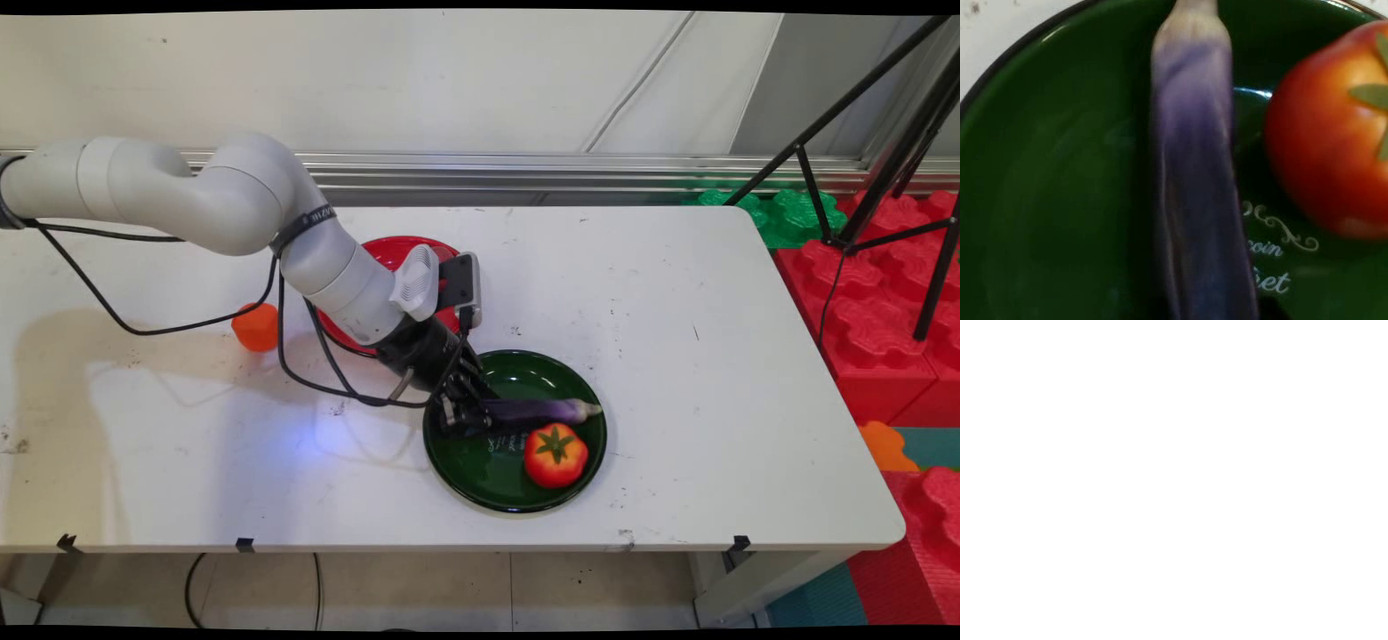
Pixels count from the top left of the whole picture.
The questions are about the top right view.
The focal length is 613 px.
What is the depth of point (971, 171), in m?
0.217
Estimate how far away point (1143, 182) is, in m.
0.241
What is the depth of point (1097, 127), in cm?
24.3
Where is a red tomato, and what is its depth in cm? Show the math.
Pixel: (1344, 133)
Edges: (1346, 35), (1346, 236)
Apparent size = 236 - 35 = 201 px
Physical size ≈ 6.9 cm
Distance from the camera = focal length * physical size / apparent size = 613 * 6.9 / 201 = 21.0 cm
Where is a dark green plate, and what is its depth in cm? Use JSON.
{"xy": [1030, 247], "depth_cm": 22.8}
